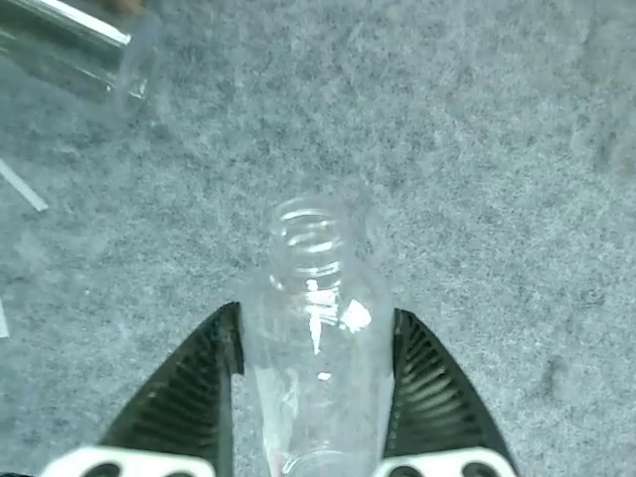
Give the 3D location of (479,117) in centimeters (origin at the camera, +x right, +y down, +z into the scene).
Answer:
(6.9, -5.5, 20.5)

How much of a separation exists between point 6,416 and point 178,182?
4.66 inches

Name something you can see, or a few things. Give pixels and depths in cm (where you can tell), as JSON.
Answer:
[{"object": "open-necked bottle", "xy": [313, 258]}, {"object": "grey bench", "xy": [497, 148], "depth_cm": 20.9}]

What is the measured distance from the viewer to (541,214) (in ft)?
0.715

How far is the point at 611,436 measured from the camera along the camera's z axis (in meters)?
0.247

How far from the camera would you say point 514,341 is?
0.226 m

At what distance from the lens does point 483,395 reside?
227mm

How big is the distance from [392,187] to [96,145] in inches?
4.80

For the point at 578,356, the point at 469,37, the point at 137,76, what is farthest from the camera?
the point at 578,356

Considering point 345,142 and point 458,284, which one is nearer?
point 345,142

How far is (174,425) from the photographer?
3.26 inches

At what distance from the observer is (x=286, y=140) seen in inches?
7.42

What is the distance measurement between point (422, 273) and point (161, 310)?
117 millimetres

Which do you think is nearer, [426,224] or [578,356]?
[426,224]

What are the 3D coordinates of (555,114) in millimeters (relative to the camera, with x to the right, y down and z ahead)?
(107, -59, 212)

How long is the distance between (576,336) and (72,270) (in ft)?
0.785

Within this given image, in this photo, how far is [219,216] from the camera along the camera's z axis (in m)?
0.187

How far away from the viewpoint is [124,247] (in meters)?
0.182
